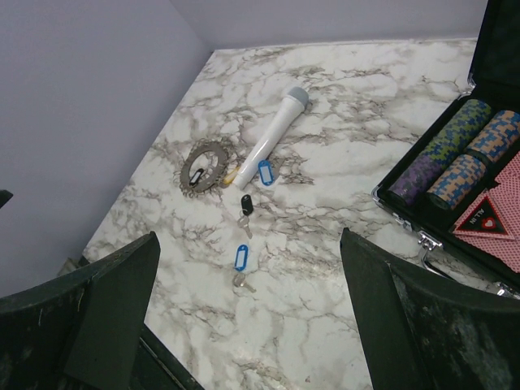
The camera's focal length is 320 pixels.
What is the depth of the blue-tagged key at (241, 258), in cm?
55.7
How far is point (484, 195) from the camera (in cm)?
39.1
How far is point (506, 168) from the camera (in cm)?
39.0
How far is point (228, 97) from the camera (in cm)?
82.0
